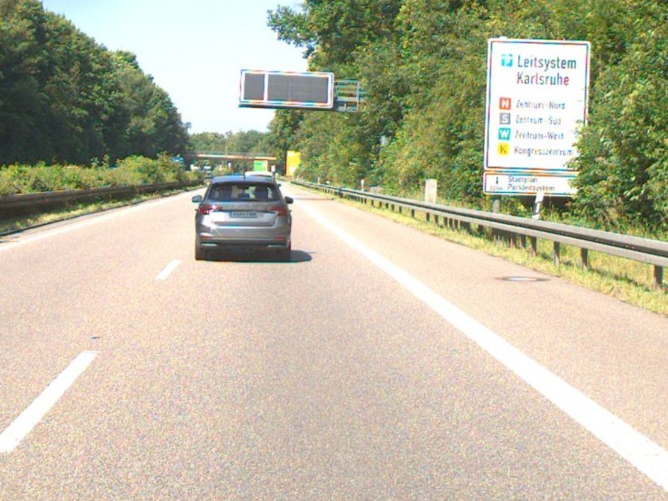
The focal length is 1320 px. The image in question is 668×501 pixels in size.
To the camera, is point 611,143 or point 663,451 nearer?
point 663,451

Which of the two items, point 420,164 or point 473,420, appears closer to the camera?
point 473,420

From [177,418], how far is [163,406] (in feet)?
1.53

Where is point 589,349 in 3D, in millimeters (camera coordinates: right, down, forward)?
(2284, 839, 11934)

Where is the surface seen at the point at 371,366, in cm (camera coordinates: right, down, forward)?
(29, 88, 1058)

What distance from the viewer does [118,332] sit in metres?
12.4

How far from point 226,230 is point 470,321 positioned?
8487 millimetres

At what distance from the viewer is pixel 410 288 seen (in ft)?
58.2

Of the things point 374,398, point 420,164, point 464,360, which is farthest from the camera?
point 420,164

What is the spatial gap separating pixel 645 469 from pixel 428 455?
114 centimetres

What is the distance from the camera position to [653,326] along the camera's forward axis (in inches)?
540

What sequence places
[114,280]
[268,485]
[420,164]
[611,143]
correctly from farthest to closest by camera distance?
[420,164] → [611,143] → [114,280] → [268,485]

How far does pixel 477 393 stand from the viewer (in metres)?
9.34

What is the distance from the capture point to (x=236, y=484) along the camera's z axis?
660 centimetres

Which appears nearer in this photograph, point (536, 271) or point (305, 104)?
point (536, 271)

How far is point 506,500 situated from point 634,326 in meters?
7.77

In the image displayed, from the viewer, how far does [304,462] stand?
279 inches

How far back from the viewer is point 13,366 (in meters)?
10.2

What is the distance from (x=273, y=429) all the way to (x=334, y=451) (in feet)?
2.49

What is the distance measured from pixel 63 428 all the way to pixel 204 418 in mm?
919

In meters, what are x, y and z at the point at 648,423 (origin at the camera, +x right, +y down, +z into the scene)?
(1.95, 1.02, 8.31)

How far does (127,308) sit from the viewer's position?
48.2 ft

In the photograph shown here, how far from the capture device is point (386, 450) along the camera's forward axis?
7374 millimetres
